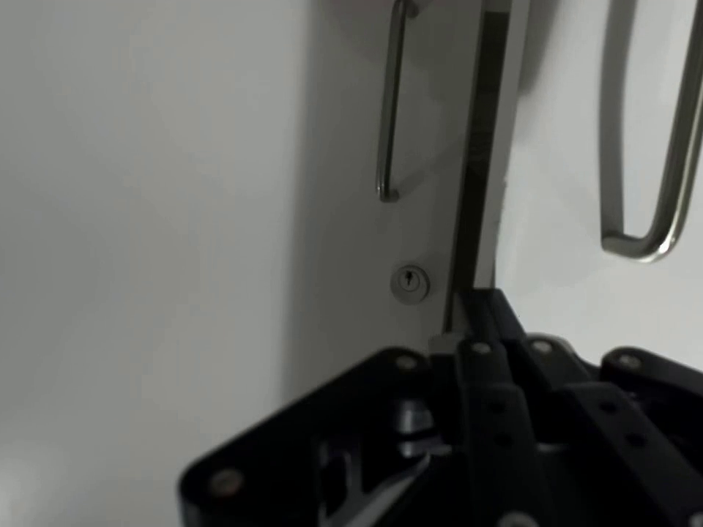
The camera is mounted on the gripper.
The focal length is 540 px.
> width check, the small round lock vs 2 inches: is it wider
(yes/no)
no
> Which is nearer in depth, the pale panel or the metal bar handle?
The closer one is the metal bar handle.
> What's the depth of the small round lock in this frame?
Roughly 12.7 inches.
